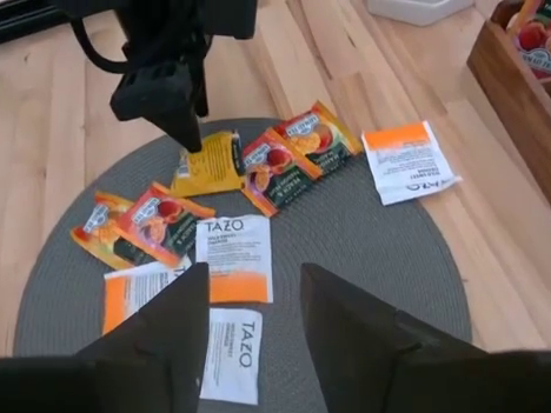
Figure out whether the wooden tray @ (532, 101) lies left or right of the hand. right
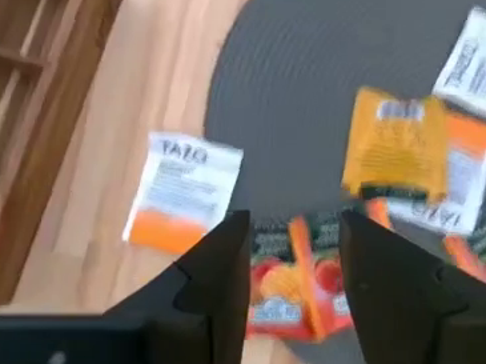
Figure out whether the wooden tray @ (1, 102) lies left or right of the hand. left
